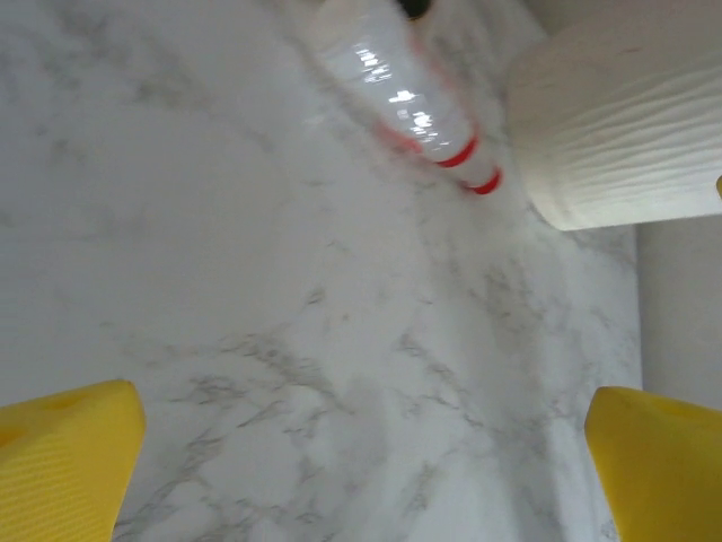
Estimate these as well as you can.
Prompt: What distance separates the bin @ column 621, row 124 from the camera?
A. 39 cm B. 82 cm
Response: A

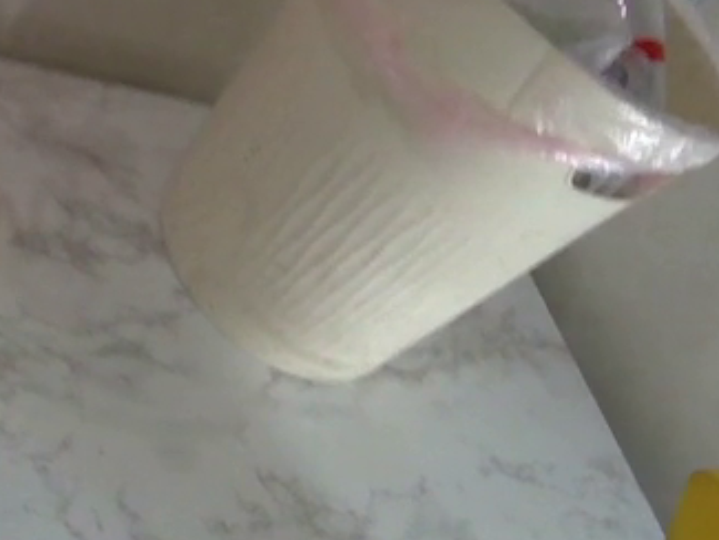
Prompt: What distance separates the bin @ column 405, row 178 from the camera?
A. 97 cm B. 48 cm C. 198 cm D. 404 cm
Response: B

